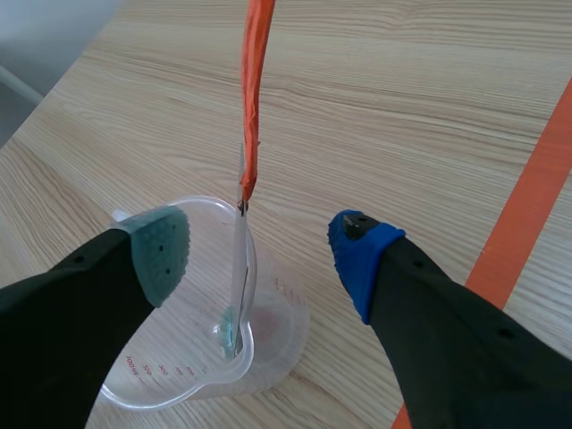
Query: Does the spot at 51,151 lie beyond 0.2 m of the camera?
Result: Yes
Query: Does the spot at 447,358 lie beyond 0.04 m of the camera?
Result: Yes
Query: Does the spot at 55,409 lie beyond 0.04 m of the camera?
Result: Yes
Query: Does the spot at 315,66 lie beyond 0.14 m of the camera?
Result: Yes
